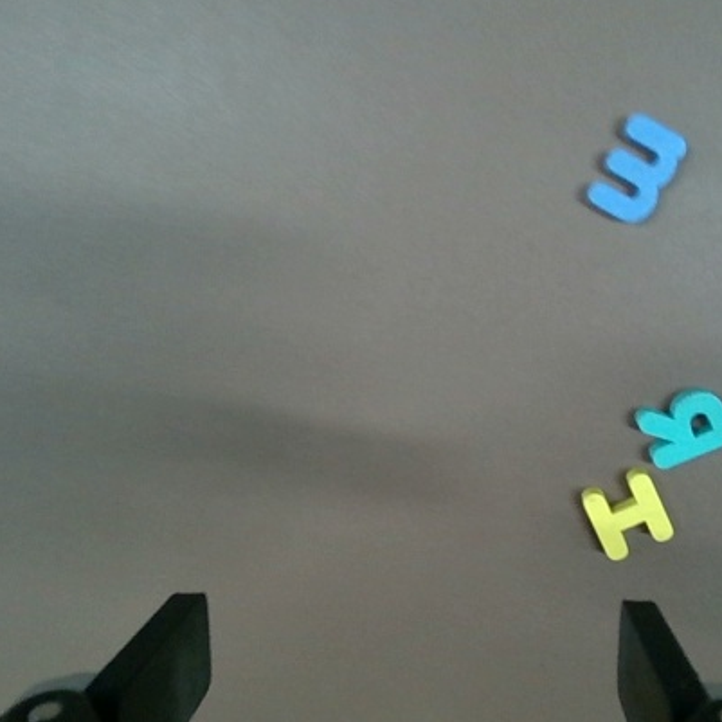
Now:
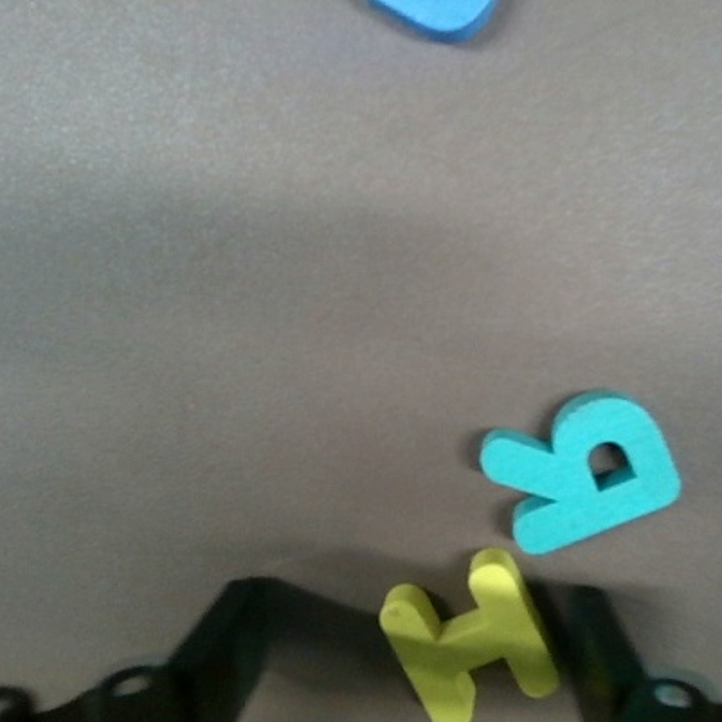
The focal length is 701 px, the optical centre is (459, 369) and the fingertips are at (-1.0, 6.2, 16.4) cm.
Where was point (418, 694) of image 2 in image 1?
[600, 540]
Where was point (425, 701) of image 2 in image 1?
[604, 543]
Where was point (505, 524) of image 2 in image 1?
[646, 455]
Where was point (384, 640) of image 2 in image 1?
[582, 514]
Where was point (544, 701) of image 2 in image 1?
[666, 543]
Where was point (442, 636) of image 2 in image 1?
[612, 512]
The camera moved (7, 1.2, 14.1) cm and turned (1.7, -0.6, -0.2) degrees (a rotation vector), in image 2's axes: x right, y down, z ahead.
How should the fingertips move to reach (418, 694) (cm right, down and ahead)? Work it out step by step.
Same point in image 1: (600, 540)
Lens distortion: small
Corrected for the turn = (600, 540) rotated by (-1.7, 0.6, 0.2) degrees = (608, 563)
Disparity in x = 608 - 418 = 190 px
Pixels from centre = 608 - 459 = 149 px
Depth = (focal length * move right - pixels from centre * move ahead) / disparity = (701 * 7 - 149 * 14.1) / 190 = (4907 - 2100.9) / 190 = 2806.1 / 190 = 14.8 cm
Right of the camera = (x - centre x) * depth / focal length = (418 - 459) * 14.8 / 701 = -0.9 cm
Down from the camera = (y - centre y) * depth / focal length = (694 - 369) * 14.8 / 701 = 6.9 cm
From the fingertips = (right, down, depth) - fingertips = (-0.9, 6.9, 14.8) - (-1.0, 6.2, 16.4) = (0.1, 0.7, -1.6) cm
Between the fingers? yes
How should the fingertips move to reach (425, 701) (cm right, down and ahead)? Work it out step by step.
Same point in image 1: (604, 543)
Lens distortion: small
Corrected for the turn = (604, 543) rotated by (-1.7, 0.6, 0.2) degrees = (612, 566)
Disparity in x = 612 - 425 = 187 px
Pixels from centre = 612 - 459 = 153 px
Depth = (focal length * move right - pixels from centre * move ahead) / disparity = (701 * 7 - 153 * 14.1) / 187 = (4907 - 2157.3) / 187 = 2749.7 / 187 = 14.7 cm
Right of the camera = (x - centre x) * depth / focal length = (425 - 459) * 14.7 / 701 = -0.7 cm
Down from the camera = (y - centre y) * depth / focal length = (701 - 369) * 14.7 / 701 = 7.0 cm
From the fingertips = (right, down, depth) - fingertips = (-0.7, 7.0, 14.7) - (-1.0, 6.2, 16.4) = (0.3, 0.8, -1.7) cm
Between the fingers? yes
